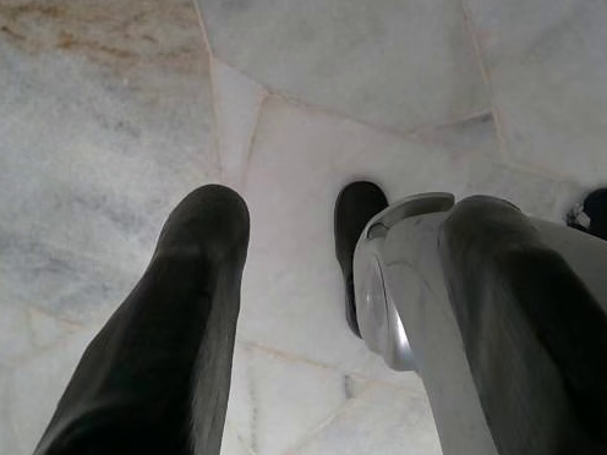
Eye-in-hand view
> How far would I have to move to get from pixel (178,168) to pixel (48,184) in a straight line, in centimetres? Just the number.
17.0
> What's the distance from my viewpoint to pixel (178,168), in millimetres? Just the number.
627
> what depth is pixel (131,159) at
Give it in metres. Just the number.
0.628
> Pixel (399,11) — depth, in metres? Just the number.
0.593
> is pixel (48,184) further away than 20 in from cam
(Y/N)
Y
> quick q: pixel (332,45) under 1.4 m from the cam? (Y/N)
Y
